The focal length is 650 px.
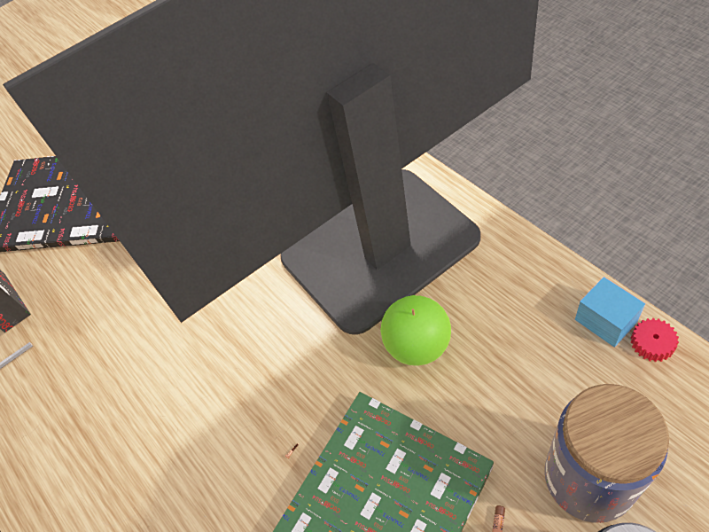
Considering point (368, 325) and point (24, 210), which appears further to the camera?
point (24, 210)

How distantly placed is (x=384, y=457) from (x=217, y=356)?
0.242 meters

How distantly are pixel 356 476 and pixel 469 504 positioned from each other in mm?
114

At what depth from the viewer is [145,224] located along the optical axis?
563 mm

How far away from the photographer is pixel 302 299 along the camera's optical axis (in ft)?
2.656

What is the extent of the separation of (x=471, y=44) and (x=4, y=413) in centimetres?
68.6

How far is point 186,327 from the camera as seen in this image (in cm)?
81.1

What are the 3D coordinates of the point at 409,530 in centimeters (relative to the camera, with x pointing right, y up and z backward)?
(5.2, -25.3, -62.3)

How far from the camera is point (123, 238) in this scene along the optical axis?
55.7 cm

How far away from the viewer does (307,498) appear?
2.142 feet

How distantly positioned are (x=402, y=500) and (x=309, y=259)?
323mm

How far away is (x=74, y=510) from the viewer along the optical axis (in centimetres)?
70.1

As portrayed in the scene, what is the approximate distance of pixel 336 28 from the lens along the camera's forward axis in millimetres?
558

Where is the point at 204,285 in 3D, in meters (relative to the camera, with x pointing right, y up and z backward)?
(-0.152, -0.019, -0.661)

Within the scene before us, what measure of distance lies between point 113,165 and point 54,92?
78mm

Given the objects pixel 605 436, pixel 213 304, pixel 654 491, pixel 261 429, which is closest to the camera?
pixel 605 436

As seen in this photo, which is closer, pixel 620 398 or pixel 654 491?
pixel 620 398

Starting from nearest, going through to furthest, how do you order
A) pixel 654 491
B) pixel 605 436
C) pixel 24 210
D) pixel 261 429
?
pixel 605 436 < pixel 654 491 < pixel 261 429 < pixel 24 210

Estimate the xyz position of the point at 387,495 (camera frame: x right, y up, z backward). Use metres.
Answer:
(0.033, -0.227, -0.644)

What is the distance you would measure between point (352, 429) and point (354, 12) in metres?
0.410

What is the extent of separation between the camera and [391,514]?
63.3 centimetres

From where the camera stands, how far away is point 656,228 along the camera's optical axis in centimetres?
159.6

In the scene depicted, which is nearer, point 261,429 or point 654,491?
point 654,491
